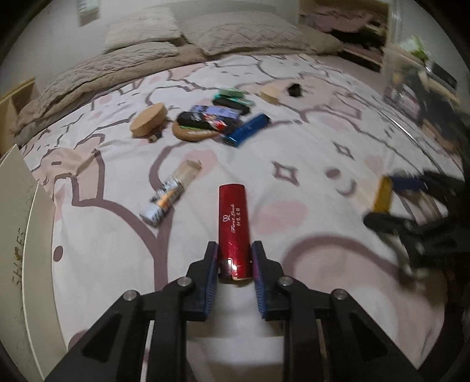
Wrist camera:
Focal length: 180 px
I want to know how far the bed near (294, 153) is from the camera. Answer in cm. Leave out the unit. 18.9
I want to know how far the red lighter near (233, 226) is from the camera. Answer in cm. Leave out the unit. 12.6
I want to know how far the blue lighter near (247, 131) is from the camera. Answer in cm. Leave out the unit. 20.7
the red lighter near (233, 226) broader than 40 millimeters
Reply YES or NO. NO
